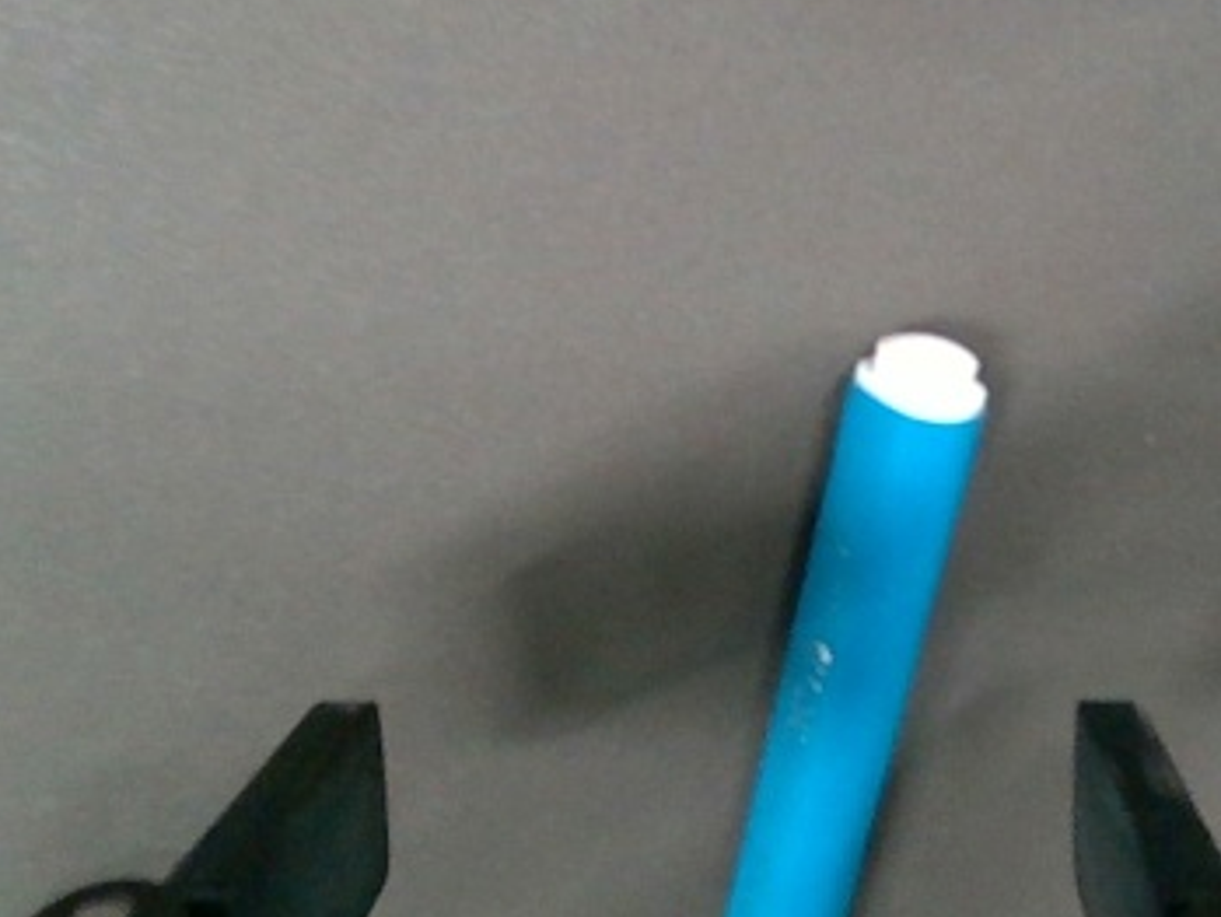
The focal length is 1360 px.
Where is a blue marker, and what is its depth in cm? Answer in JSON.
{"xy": [914, 400], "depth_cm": 14.7}
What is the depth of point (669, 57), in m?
0.146
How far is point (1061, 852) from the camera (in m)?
0.178
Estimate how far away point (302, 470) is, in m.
0.157
